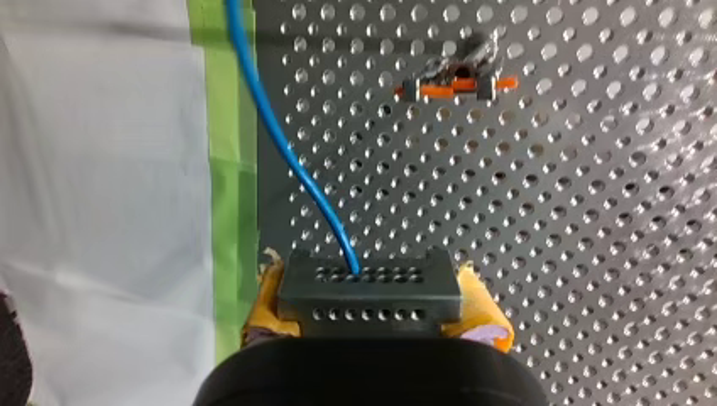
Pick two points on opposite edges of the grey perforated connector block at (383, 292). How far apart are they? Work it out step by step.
Physical size ≈ 4.0 cm
Opposite edges: (279, 292), (459, 292)
Size in pixels = 459 - 279 = 180 px
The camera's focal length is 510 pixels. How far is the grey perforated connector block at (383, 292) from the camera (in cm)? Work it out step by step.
Distance = focal length * physical size / size in pixels = 510 * 4.0 / 180 = 11.3 cm
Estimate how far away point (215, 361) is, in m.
0.480
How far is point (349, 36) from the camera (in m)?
0.336
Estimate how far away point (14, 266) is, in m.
0.549
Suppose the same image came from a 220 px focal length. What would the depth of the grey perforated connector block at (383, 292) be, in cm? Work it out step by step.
Distance = focal length * physical size / size in pixels = 220 * 4.0 / 180 = 4.9 cm
